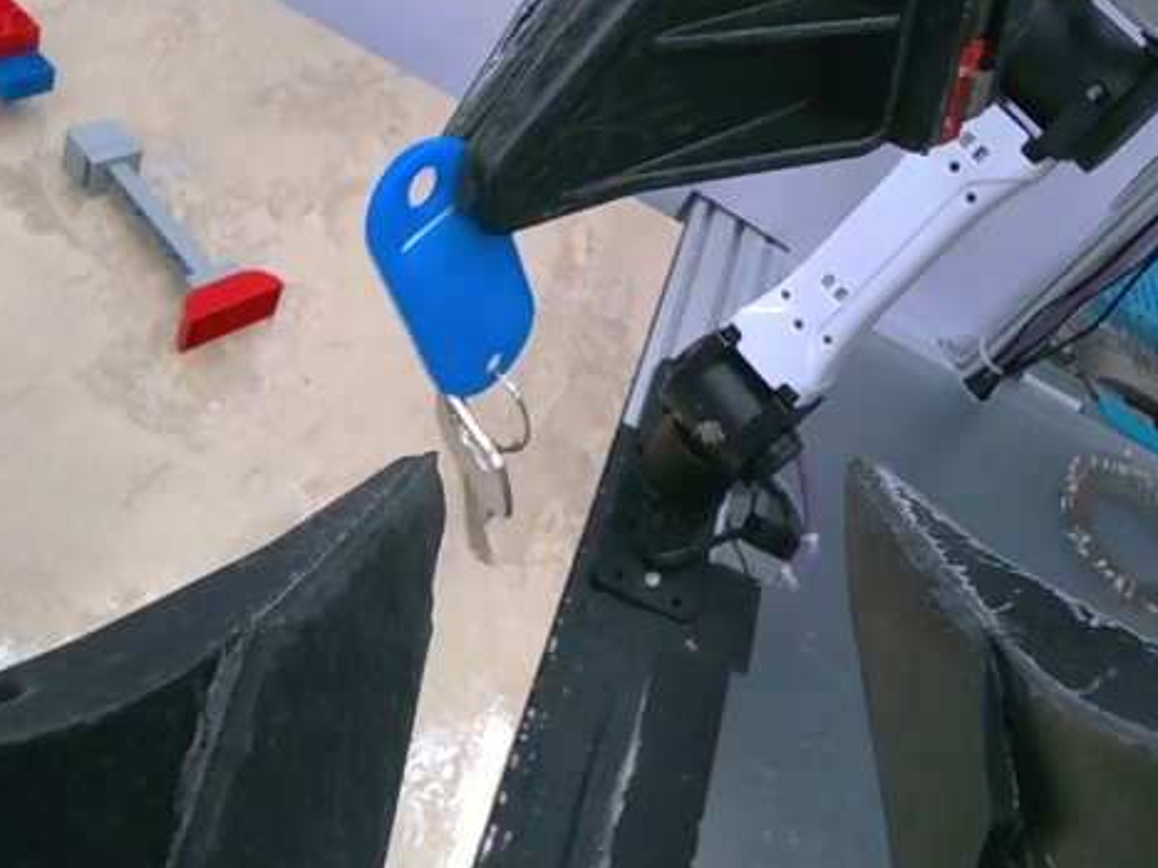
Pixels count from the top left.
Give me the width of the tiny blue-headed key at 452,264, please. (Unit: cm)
2cm
